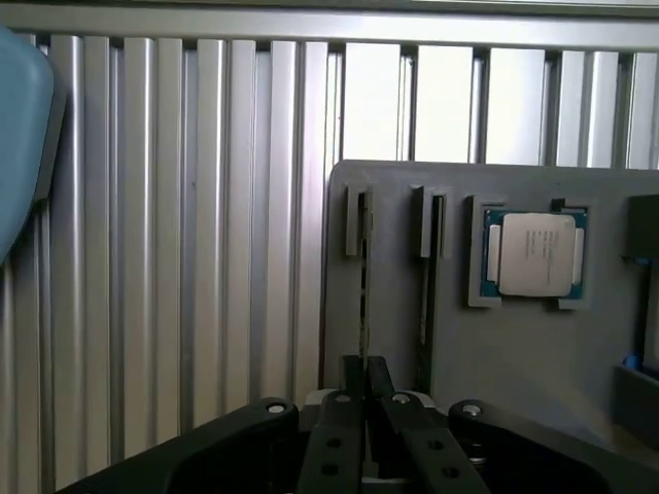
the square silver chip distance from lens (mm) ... 204
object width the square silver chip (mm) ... 37
